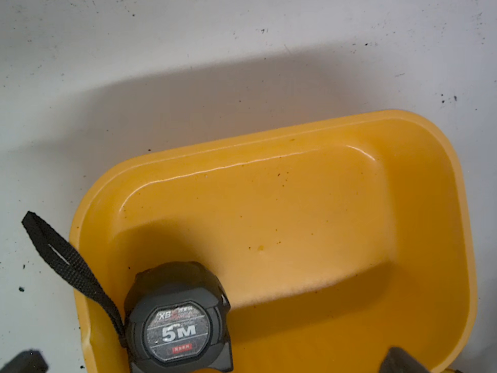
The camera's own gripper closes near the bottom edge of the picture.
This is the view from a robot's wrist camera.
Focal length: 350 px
**Question:** left or right of the jaws: the black strap at (56, 250)
Use a full sentence.
**Answer:** To reach the black strap at (56, 250), the hand has to go left.

**Question:** Determine the axial distance between the fingertips and the black strap at (56, 250). Report lengths in metres. Use a full sentence.
**Answer:** The forward offset of the black strap at (56, 250) from the gripper's fingertips along the tool axis is 0.086 m.

